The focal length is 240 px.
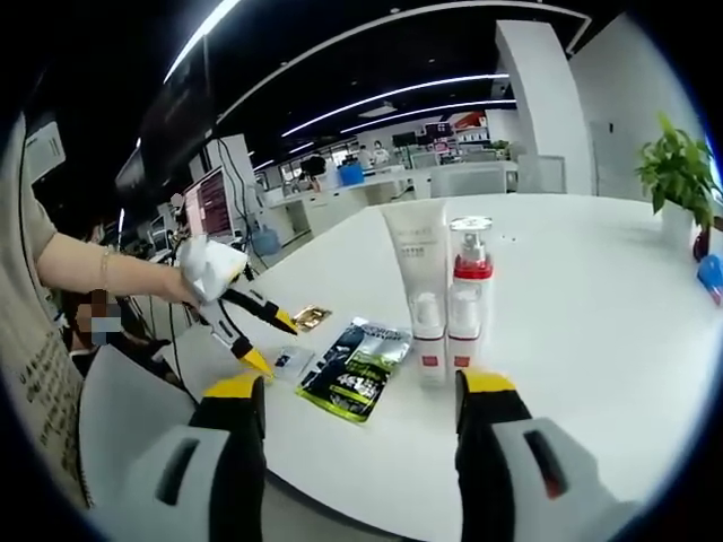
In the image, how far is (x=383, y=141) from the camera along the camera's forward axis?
5.010m

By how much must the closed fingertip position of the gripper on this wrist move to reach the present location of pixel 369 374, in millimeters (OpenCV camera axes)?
(2, 72, 143)

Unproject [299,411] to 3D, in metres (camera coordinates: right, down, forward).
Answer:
(-0.071, 0.169, 0.242)

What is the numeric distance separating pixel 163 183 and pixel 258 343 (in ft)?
2.432

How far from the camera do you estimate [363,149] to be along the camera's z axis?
5.073 m

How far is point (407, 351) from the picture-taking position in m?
0.290

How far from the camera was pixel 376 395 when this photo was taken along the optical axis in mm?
242

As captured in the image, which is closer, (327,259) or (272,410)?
(272,410)

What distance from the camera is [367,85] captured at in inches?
136.04

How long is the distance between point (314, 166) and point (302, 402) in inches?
156.26

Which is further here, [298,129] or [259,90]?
[298,129]

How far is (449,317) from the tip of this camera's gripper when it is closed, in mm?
90

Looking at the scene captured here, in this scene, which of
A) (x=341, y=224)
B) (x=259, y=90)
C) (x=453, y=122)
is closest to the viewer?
(x=341, y=224)

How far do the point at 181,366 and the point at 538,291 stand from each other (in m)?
0.682

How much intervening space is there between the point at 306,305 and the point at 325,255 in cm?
26.9

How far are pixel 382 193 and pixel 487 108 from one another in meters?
3.674

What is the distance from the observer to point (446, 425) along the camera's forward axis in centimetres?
18.5

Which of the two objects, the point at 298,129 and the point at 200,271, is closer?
the point at 200,271

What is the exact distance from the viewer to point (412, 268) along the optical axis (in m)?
0.229

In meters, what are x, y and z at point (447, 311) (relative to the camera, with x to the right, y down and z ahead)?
(0.076, 0.035, 0.192)

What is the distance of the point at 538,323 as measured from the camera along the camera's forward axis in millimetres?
254

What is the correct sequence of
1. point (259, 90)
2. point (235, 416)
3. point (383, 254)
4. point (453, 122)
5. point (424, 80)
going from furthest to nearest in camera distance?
point (453, 122)
point (424, 80)
point (259, 90)
point (383, 254)
point (235, 416)

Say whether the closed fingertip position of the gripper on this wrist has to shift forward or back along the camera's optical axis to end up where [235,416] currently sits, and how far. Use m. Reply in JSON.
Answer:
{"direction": "back", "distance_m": 0.060}

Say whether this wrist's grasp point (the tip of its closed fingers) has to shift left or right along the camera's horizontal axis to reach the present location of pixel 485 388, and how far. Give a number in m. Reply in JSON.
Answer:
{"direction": "right", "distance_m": 0.042}

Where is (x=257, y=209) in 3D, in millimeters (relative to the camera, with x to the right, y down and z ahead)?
(-1708, -1019, 3628)

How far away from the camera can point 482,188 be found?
3.463 feet

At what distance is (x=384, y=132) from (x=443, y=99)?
1.668 metres
